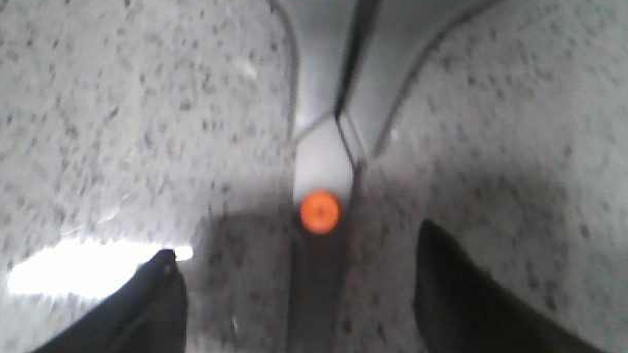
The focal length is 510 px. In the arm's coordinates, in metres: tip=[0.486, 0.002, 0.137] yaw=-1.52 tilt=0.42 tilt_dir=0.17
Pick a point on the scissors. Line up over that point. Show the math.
Scissors: pixel (362, 25)
Spot straight below the gripper: (309, 268)
Error right in the image: about 0.015 m
Error up in the image: about 0.063 m
Image right, in the arm's axes = (cos(yaw), sin(yaw)) = (cos(-1.52), sin(-1.52)) = (0.051, -0.999)
Image up, in the arm's axes = (-sin(yaw), cos(yaw)) = (0.999, 0.051)
Move = error right * image right + error up * image up = 0.015 * (0.051, -0.999) + 0.063 * (0.999, 0.051) = (0.064, -0.012) m
New position = tip + move = (0.486, 0.002) + (0.064, -0.012) = (0.550, -0.010) m
Length of the move = sqrt(0.064^2 + (-0.012)^2) = 0.065 m
Already lined up (within 0.02 m)? 0.065 >= 0.02, so no
